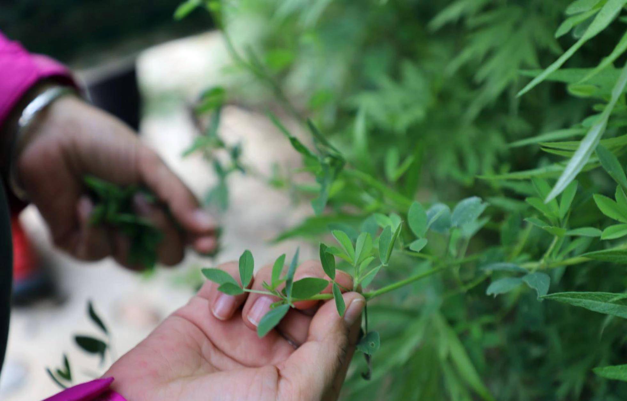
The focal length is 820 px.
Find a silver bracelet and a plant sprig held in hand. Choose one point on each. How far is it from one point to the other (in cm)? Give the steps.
Silver bracelet: pixel (22, 127), depth: about 45.9 cm
Plant sprig held in hand: pixel (125, 218), depth: about 44.8 cm
Offset in the image plane: about 7.8 cm
Depth offset = 45.9 - 44.8 = 1.1 cm
Total distance = sqrt(offset in the image plane^2 + depth offset^2) = sqrt(7.8^2 + 1.1^2) = 7.9 cm
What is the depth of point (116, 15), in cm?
61.5
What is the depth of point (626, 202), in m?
0.297
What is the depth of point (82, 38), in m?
0.615
